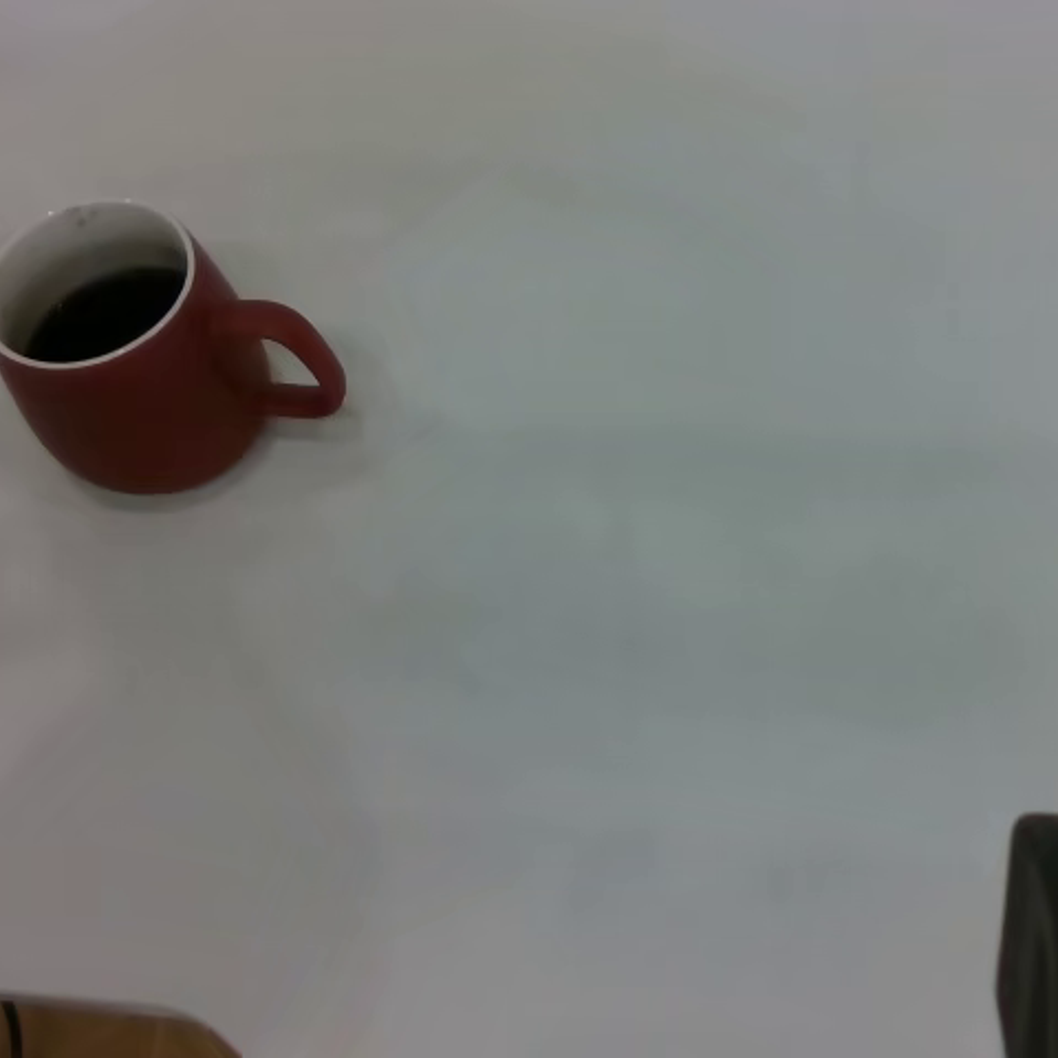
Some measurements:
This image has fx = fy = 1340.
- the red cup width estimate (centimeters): 9
